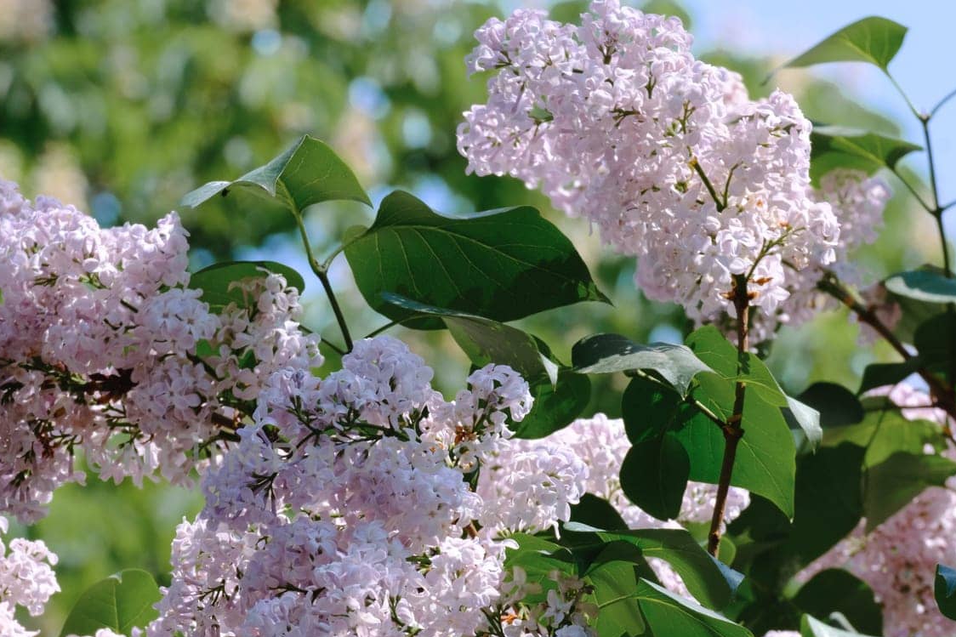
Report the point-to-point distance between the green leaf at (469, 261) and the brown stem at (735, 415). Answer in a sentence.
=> In the real scene, the green leaf at (469, 261) and the brown stem at (735, 415) are separated by 9.0 centimetres, point to point.
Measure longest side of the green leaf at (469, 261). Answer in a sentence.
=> The estimate for the length of the green leaf at (469, 261) is 7.2 centimetres.
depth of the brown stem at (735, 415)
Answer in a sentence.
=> The photo places the brown stem at (735, 415) at a depth of 64.7 centimetres.
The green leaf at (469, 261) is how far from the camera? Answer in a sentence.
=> The camera is separated from the green leaf at (469, 261) by 64.4 centimetres.
